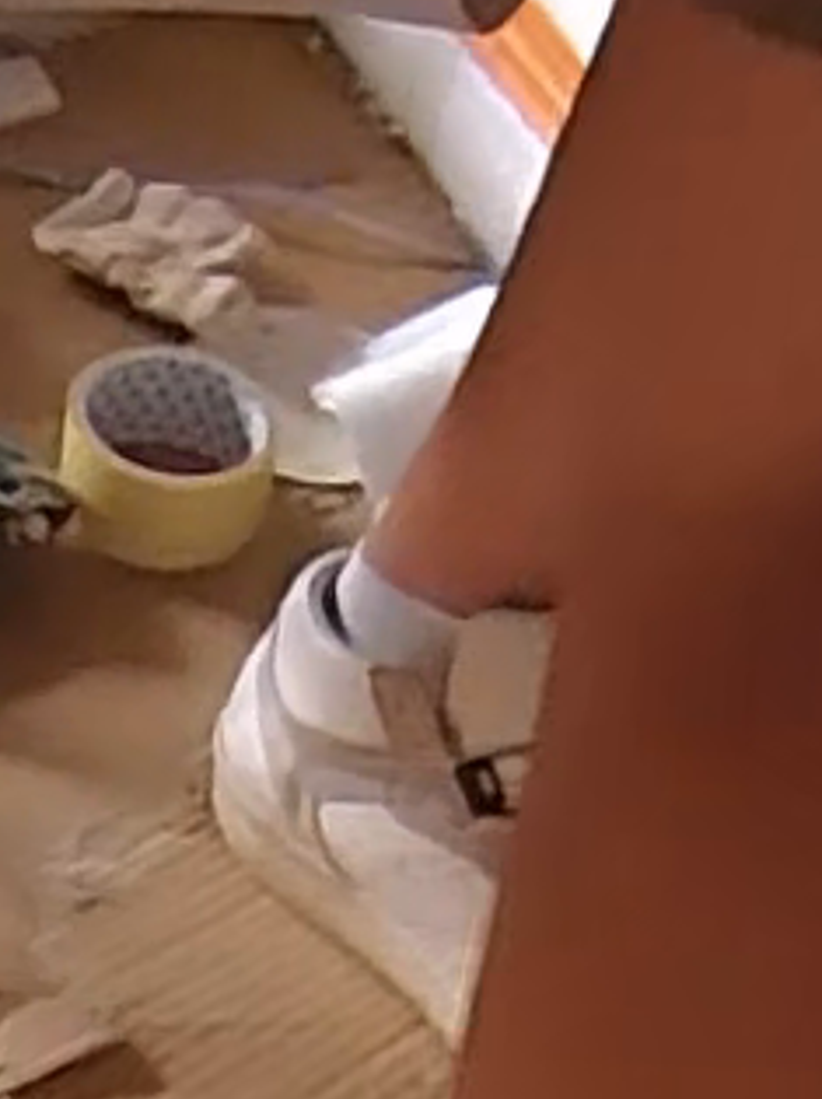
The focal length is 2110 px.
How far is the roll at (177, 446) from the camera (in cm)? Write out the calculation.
Opposite edges: (165, 345), (165, 573)
Real size ≈ 9.4 cm
Apparent size = 573 − 345 = 228 px
Distance from the camera = focal length × real size / apparent size = 2110 × 9.4 / 228 = 87.0 cm
